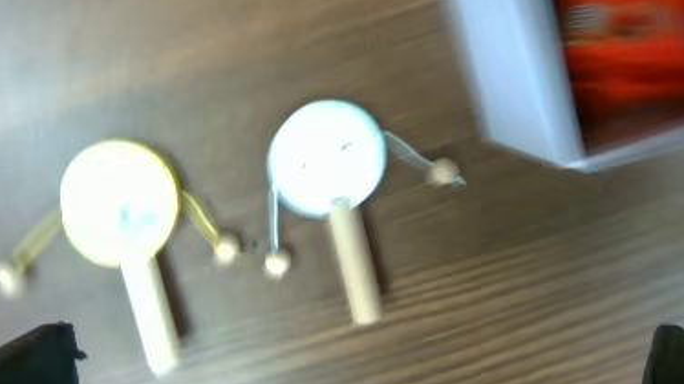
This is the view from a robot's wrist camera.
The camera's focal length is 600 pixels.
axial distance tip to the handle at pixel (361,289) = 143 millimetres
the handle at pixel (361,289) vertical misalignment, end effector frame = 105 millimetres down
